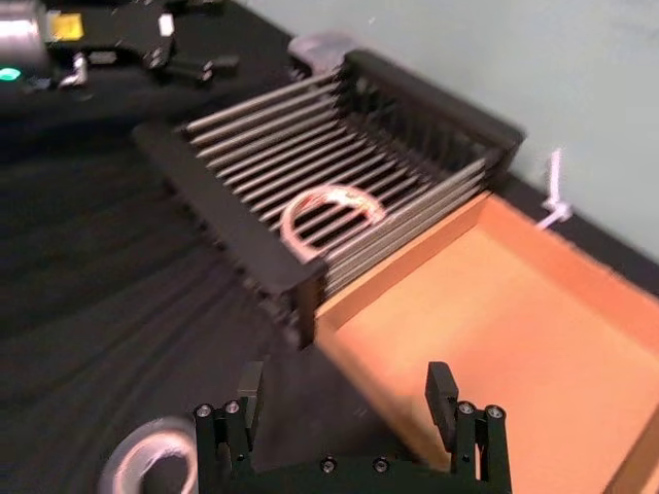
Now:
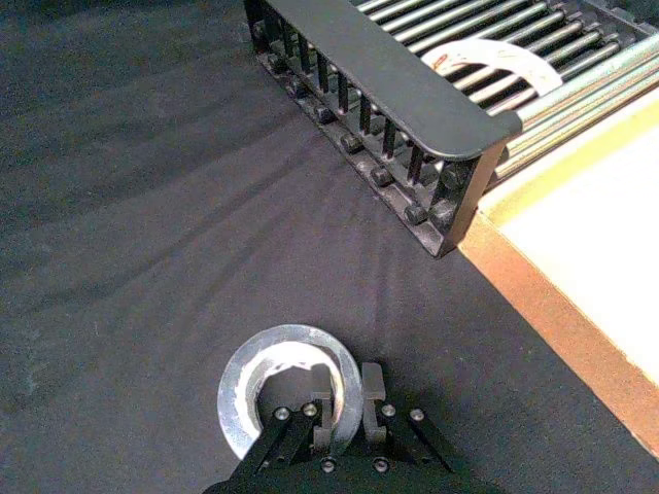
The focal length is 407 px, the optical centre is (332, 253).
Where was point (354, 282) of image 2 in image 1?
[238, 373]
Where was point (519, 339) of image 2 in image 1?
[354, 405]
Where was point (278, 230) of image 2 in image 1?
[182, 336]
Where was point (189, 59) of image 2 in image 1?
[116, 199]
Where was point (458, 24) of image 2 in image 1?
[320, 172]
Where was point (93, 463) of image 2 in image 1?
out of view
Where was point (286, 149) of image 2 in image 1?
[191, 272]
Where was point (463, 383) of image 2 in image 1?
[314, 441]
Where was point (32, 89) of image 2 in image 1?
out of view
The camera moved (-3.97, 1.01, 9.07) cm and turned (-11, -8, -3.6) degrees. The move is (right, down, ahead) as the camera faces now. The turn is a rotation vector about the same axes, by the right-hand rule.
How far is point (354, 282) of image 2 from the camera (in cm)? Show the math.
Match in image 1: (238, 373)
Lens distortion: small
With the camera's turn undone = (238, 373) rotated by (11, 8, 3.6) degrees = (294, 286)
Shift in x = 294 - 354 = -60 px
Pixels from centre = 294 - 332 = -38 px
Depth = (focal length * move right - pixels from centre * move ahead) / shift = (407 * (-3.97) - (-38) * 9.07) / (-60) = (-1615.79 - (-344.66)) / (-60) = -1271.13 / (-60) = 21.2 cm
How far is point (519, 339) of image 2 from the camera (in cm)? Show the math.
Match in image 1: (354, 405)
Lens distortion: small
With the camera's turn undone = (354, 405) rotated by (11, 8, 3.6) degrees = (402, 325)
Shift in x = 402 - 519 = -117 px
Pixels from centre = 402 - 332 = 70 px
Depth = (focal length * move right - pixels from centre * move ahead) / shift = (407 * (-3.97) - 70 * 9.07) / (-117) = (-1615.79 - 634.9) / (-117) = -2250.69 / (-117) = 19.2 cm
